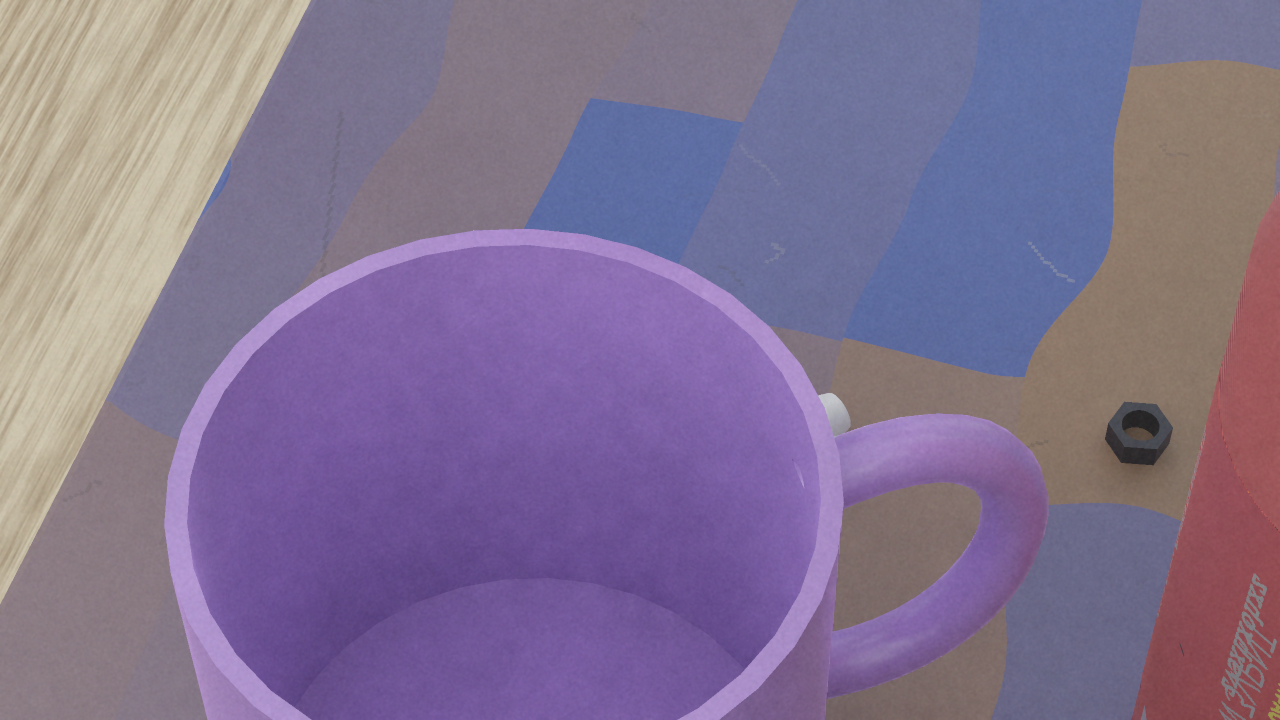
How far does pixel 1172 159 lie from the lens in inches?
21.17

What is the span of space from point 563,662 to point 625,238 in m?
0.093

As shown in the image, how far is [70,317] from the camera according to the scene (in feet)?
4.703

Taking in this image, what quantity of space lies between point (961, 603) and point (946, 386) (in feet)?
0.248

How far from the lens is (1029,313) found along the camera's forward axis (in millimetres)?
516

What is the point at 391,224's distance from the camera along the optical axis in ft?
1.737

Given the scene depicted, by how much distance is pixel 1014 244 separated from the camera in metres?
0.526

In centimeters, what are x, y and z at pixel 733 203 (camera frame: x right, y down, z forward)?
(1.7, -2.9, 53.2)

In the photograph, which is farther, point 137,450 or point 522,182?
point 522,182

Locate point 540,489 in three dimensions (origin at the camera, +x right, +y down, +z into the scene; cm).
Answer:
(-1.6, 2.1, 45.7)

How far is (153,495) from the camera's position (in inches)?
19.42

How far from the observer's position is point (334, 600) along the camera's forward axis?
458 mm

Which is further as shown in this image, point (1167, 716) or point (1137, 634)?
point (1137, 634)

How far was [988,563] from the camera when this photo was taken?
43.1cm

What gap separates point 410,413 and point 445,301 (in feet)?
0.083

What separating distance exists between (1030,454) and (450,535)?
0.101 m

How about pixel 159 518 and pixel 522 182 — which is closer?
pixel 159 518

